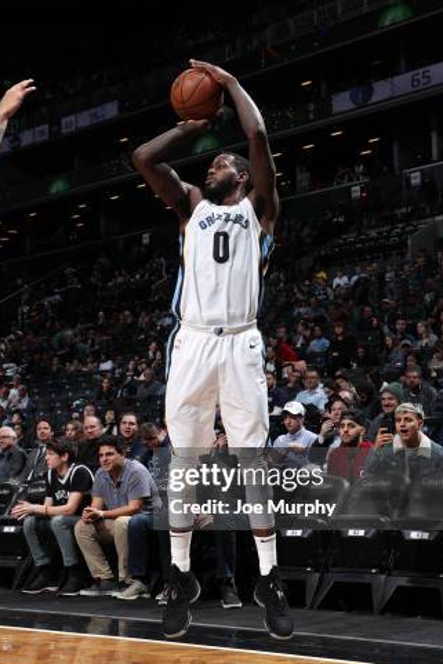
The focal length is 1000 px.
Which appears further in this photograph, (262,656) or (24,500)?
(24,500)

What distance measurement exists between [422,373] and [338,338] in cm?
222

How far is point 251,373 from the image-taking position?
4682 millimetres

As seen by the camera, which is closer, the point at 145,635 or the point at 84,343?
the point at 145,635

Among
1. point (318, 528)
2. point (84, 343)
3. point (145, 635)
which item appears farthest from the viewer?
point (84, 343)

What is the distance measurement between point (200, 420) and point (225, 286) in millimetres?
645

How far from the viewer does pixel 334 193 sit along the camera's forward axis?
27010 millimetres

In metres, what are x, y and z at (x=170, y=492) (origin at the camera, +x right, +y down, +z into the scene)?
(-0.25, 0.79, 4.92)

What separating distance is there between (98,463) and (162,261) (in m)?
17.7

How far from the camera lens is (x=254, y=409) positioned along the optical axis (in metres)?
4.66

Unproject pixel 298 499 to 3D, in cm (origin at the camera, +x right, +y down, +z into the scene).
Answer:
(54, 116, 696)

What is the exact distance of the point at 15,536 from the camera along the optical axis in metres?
8.28

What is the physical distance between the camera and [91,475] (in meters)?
8.14

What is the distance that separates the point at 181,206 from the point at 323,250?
18.3m

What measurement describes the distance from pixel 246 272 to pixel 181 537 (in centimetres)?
132

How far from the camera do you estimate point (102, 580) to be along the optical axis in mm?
7589

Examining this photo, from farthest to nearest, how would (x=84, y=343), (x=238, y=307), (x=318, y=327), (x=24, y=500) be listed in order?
(x=84, y=343) → (x=318, y=327) → (x=24, y=500) → (x=238, y=307)

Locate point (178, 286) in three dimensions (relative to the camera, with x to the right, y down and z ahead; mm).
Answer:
(-211, -225, 4945)

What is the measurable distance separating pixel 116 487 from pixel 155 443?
84 centimetres

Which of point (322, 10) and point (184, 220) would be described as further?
point (322, 10)

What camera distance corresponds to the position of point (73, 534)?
7839mm

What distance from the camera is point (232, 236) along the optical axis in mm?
4750

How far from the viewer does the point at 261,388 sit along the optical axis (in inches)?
185
